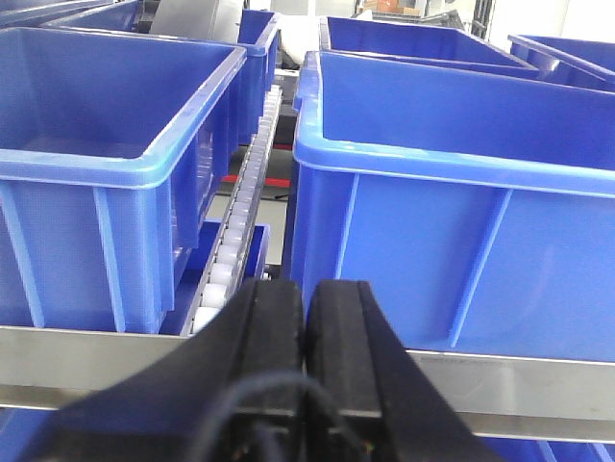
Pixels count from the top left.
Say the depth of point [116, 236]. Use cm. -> 33 centimeters.
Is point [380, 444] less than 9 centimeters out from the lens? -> Yes.
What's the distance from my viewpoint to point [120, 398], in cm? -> 7 centimeters.
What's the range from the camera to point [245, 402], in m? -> 0.07 meters.
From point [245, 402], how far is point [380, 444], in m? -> 0.02 meters.
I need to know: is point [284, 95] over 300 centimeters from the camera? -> No.
